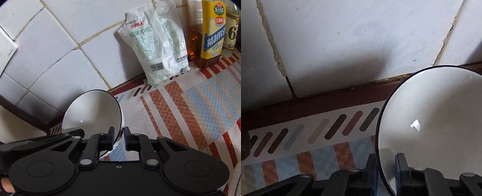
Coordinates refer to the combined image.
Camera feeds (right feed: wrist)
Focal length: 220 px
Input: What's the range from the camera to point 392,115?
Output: 148 millimetres
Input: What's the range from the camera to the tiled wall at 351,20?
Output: 156 millimetres
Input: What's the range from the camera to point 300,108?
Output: 204 millimetres
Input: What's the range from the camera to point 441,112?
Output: 160 millimetres
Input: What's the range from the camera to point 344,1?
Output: 139 millimetres
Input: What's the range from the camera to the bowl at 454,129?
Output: 158 millimetres
